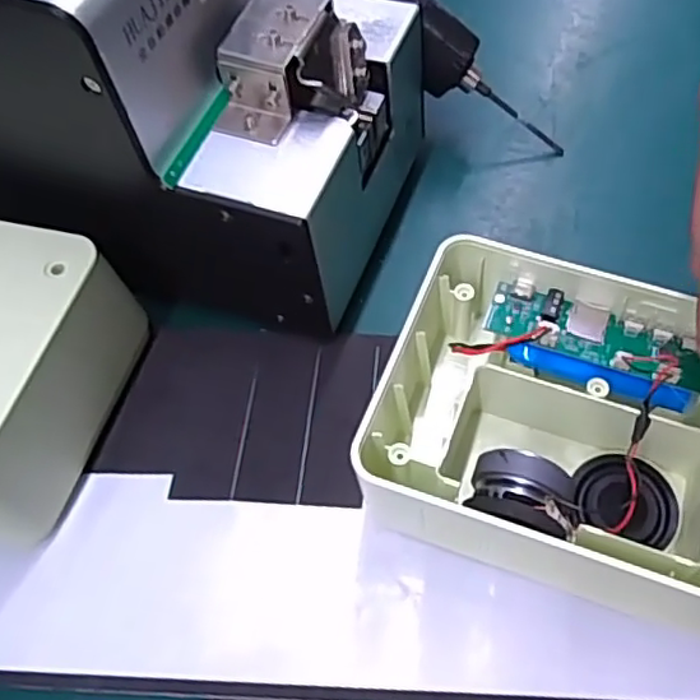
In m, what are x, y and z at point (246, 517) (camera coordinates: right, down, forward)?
(-0.036, 0.061, 0.277)

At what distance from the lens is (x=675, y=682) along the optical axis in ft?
0.770

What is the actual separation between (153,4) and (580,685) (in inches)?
10.13

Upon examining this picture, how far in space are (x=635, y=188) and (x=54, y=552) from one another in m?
0.294

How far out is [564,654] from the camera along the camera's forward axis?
0.244 meters

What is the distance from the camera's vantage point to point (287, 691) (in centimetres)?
24.6

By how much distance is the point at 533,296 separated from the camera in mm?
282

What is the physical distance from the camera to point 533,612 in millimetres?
252

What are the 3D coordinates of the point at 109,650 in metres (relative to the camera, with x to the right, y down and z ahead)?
(-0.079, 0.101, 0.259)

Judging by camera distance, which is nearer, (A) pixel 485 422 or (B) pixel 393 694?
(B) pixel 393 694

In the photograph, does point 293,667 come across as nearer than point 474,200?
Yes

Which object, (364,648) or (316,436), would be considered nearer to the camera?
(364,648)

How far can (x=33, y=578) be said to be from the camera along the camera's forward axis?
0.904 feet

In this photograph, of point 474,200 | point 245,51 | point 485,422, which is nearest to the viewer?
point 245,51

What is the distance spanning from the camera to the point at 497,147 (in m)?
0.371

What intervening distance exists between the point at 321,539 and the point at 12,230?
0.160 meters

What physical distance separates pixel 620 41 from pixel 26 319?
13.43 inches

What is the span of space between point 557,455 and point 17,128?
0.238 m

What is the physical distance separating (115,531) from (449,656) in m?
0.128

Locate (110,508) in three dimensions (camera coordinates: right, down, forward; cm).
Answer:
(-8.7, 5.9, 28.6)

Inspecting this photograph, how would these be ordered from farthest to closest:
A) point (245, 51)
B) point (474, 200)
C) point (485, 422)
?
point (474, 200)
point (485, 422)
point (245, 51)

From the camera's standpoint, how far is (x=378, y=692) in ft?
0.796

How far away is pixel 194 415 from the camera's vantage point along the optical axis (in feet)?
0.990
